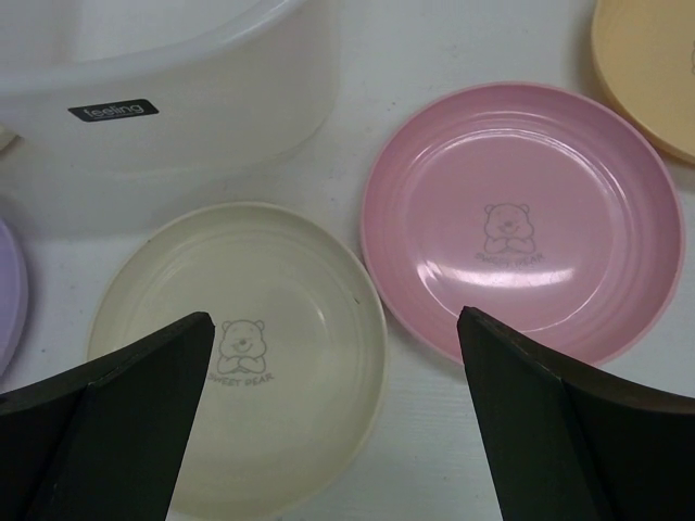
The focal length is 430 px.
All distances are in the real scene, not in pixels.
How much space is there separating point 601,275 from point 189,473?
0.30 meters

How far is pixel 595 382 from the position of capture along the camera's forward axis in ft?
0.26

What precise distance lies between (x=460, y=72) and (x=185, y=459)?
342 millimetres

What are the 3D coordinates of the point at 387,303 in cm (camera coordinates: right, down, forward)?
(2.4, 2.5, 27.0)

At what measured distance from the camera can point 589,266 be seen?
0.28m

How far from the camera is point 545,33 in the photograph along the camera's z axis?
33.2 cm

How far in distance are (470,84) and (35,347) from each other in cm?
37.8

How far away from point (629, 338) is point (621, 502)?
228mm

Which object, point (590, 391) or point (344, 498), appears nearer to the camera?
point (590, 391)

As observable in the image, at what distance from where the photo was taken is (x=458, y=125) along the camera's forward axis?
309 mm

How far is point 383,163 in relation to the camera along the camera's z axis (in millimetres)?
294

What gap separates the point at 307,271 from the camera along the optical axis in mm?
302

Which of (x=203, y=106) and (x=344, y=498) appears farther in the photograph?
(x=344, y=498)

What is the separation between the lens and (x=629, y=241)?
28.5cm

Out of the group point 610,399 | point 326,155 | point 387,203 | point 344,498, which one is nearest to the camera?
point 610,399

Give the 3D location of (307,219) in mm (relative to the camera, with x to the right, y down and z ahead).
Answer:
(-28, -29, 288)

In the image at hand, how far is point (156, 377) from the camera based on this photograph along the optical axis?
0.348 ft

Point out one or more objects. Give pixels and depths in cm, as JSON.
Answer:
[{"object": "pink plate", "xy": [516, 223], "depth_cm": 29.5}, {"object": "cream plate", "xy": [244, 347], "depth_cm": 29.4}]
